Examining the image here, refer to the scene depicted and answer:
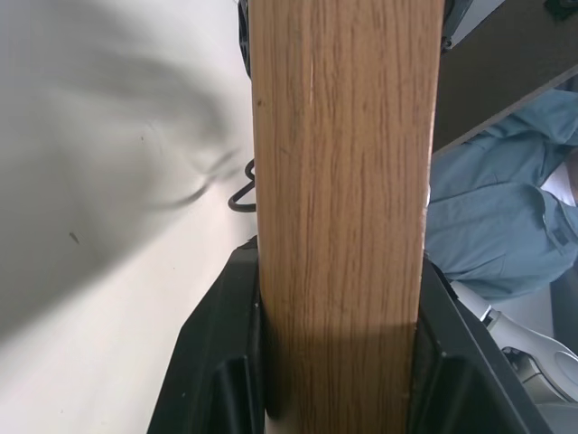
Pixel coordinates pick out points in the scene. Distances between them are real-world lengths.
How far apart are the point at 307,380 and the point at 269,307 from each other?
15 millimetres

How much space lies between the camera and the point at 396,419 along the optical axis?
0.212ft

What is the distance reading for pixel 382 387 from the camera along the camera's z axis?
0.064 meters

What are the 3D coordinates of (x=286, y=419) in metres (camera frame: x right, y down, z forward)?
(0.000, 0.039, 0.068)

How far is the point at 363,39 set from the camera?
5.5 centimetres

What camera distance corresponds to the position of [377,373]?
0.063 metres

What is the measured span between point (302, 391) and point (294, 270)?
2.3 centimetres

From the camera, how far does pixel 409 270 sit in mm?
60

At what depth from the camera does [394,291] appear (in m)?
0.061

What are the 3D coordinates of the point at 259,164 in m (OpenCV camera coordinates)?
(-0.005, -0.010, 0.063)

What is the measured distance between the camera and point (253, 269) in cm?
7.5

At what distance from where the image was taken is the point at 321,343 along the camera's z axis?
0.204 ft

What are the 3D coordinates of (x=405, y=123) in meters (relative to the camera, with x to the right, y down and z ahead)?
(0.019, -0.015, 0.057)

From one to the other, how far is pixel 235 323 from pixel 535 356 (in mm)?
362

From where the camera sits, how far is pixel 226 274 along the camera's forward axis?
0.242ft

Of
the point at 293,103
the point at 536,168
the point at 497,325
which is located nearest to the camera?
the point at 293,103

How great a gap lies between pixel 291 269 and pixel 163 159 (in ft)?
0.549

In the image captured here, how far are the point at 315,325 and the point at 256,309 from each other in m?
0.011

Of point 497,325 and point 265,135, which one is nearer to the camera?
point 265,135

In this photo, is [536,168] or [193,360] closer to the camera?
[193,360]

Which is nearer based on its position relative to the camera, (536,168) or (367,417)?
(367,417)

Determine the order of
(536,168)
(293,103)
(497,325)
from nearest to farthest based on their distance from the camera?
(293,103), (497,325), (536,168)

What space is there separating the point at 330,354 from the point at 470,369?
23 mm
